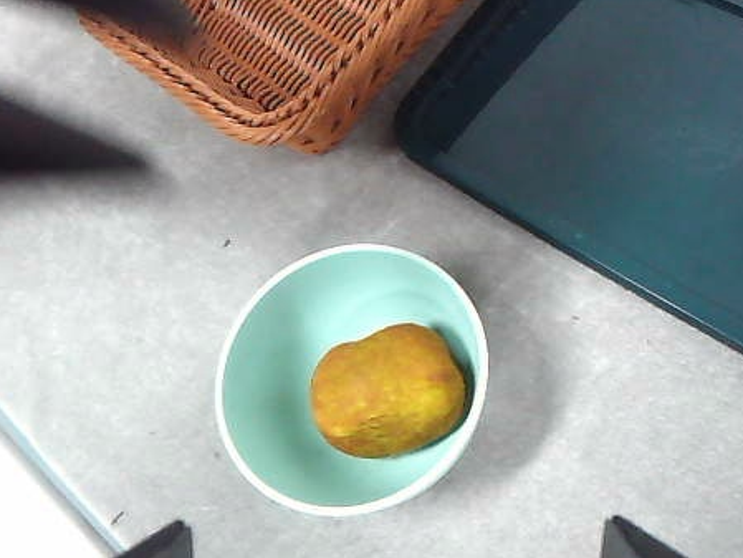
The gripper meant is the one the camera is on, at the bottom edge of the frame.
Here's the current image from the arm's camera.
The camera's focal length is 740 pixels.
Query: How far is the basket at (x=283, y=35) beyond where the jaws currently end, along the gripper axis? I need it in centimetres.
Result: About 38.7 centimetres.
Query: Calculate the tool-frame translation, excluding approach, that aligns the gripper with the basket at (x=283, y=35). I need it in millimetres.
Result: In the tool frame, pointing the fingers straight at the basket at (x=283, y=35) calls for a shift of 68 millimetres to the left and 93 millimetres up.
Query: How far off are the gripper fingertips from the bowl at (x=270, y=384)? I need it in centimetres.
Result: 24.0 centimetres from the fingertips.
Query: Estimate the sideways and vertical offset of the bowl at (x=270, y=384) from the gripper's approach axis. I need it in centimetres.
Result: The in-plane displacement from the gripper axis to the bowl at (x=270, y=384) amounts to 6.1 centimetres to the left and 6.5 centimetres down.
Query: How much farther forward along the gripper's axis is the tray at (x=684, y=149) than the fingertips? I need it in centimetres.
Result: Estimated 27.0 centimetres.
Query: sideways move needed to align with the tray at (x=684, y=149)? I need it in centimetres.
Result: Probably 13.8 centimetres to the right.
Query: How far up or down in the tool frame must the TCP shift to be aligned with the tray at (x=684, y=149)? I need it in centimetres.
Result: In gripper coordinates, the vertical correction needed to align with the tray at (x=684, y=149) is 3.8 centimetres up.
